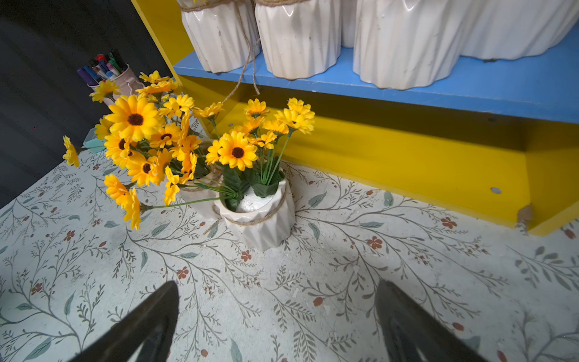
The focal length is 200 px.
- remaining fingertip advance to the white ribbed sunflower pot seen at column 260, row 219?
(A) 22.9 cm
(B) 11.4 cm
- (B) 11.4 cm
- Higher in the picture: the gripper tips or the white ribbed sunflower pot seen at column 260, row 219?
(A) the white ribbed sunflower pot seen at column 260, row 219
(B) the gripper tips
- (A) the white ribbed sunflower pot seen at column 260, row 219
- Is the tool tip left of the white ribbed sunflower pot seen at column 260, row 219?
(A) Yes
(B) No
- (B) No
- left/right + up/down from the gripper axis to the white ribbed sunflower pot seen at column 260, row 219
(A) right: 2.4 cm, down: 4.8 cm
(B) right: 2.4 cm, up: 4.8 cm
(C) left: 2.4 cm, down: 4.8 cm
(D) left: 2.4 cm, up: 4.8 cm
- (C) left: 2.4 cm, down: 4.8 cm
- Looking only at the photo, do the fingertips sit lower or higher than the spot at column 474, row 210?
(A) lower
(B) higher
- (A) lower
